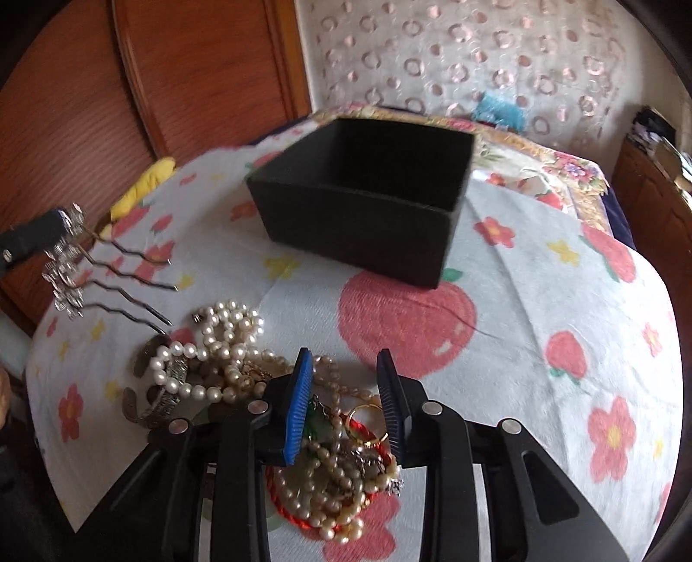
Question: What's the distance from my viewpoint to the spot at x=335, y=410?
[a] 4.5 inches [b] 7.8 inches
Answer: [a]

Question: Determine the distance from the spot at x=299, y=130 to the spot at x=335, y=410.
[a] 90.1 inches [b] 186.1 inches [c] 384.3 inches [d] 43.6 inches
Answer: [d]

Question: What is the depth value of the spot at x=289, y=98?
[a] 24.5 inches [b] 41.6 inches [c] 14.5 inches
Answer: [b]

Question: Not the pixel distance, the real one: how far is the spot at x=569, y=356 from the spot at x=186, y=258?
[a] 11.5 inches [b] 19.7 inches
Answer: [a]

